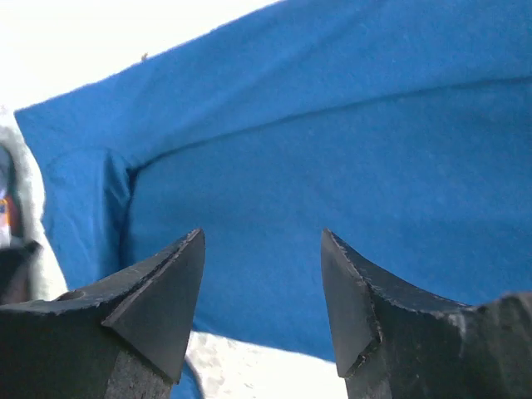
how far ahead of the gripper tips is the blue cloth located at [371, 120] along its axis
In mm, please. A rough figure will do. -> 129
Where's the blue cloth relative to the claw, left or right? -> right
